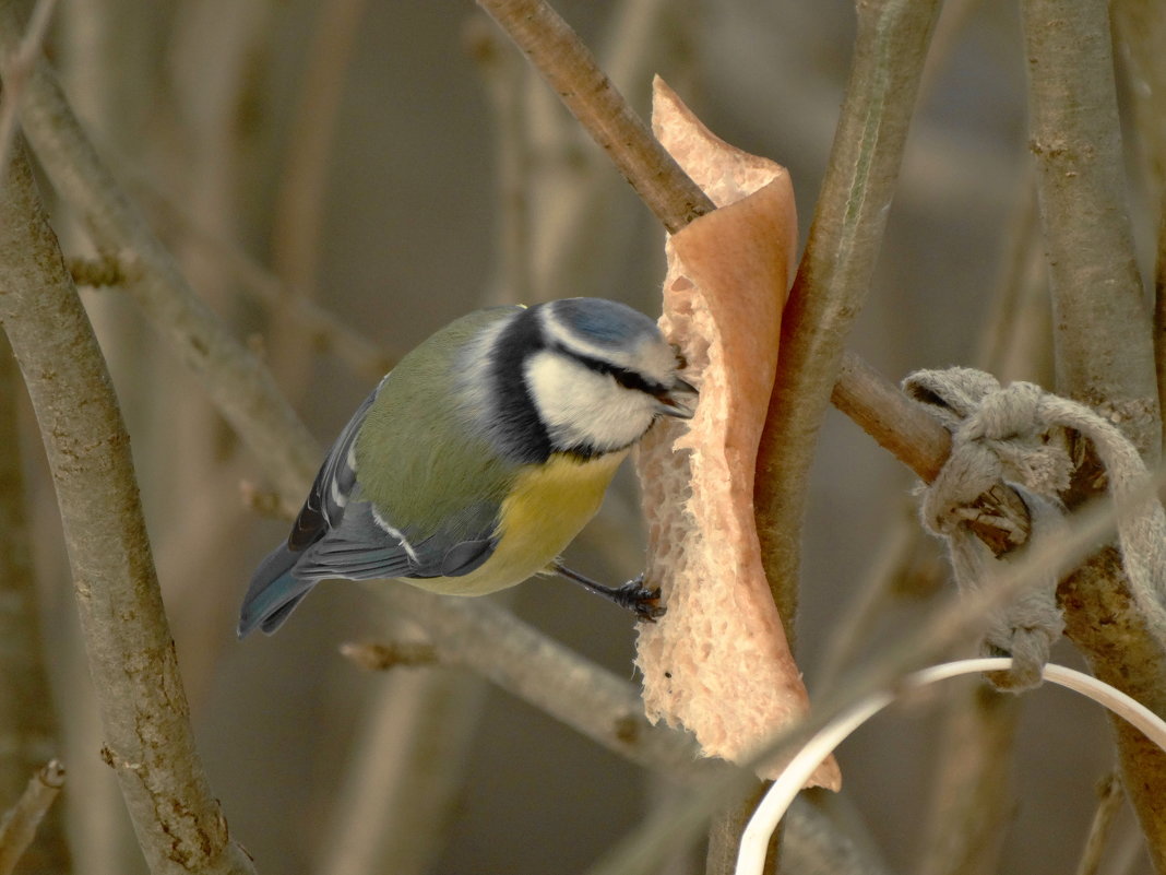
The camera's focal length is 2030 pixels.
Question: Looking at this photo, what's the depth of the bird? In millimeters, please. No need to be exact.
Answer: 461 mm

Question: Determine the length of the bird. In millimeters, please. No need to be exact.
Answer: 115 mm

